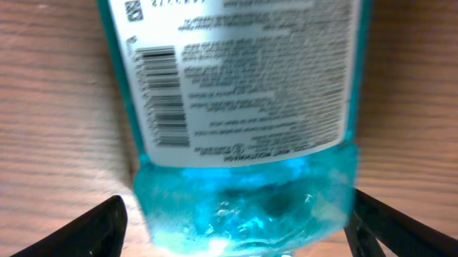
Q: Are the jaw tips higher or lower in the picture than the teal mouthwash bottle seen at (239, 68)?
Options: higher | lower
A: lower
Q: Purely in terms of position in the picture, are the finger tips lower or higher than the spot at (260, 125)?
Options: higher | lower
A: lower
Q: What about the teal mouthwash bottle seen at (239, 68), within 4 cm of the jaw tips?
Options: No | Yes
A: No
